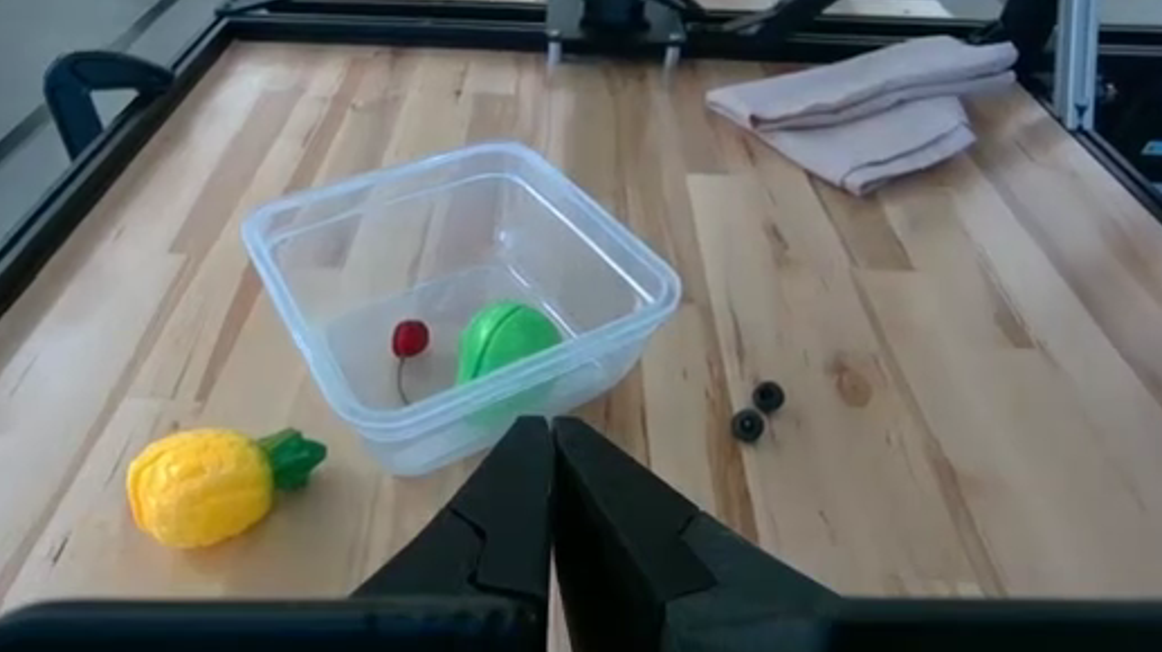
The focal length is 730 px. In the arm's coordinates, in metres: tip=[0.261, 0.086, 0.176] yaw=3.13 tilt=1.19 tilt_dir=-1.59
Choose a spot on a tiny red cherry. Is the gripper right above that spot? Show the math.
Tiny red cherry: at (407, 338)
Going straight down, the gripper lands: below the image
Error right in the image ≈ -0.057 m
Error up in the image ≈ 0.215 m
Image right, in the arm's axes = (cos(yaw), sin(yaw)) = (cos(3.13), sin(3.13)) = (-1.000, 0.012)
Image up, in the arm's axes = (-sin(yaw), cos(yaw)) = (-0.012, -1.000)
Move = error right × image right + error up × image up = -0.057 × (-1.000, 0.012) + 0.215 × (-0.012, -1.000) = (0.054, -0.216) m
New position = tip + move = (0.261, 0.086) + (0.054, -0.216) = (0.315, -0.130) m
Distance to move = √(0.054² + (-0.216)²) = 0.223 m
Lined up (within 0.02 m)? 0.223 ≥ 0.02, so no
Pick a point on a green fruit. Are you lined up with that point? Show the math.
Green fruit: at (509, 338)
Going straight down, the gripper lands: below the image
Error right in the image ≈ -0.004 m
Error up in the image ≈ 0.182 m
Image right, in the arm's axes = (cos(yaw), sin(yaw)) = (cos(3.13), sin(3.13)) = (-1.000, 0.012)
Image up, in the arm's axes = (-sin(yaw), cos(yaw)) = (-0.012, -1.000)
Move = error right × image right + error up × image up = -0.004 × (-1.000, 0.012) + 0.182 × (-0.012, -1.000) = (0.002, -0.182) m
New position = tip + move = (0.261, 0.086) + (0.002, -0.182) = (0.263, -0.096) m
Distance to move = √(0.002² + (-0.182)²) = 0.182 m
Lined up (within 0.02 m)? 0.182 ≥ 0.02, so no
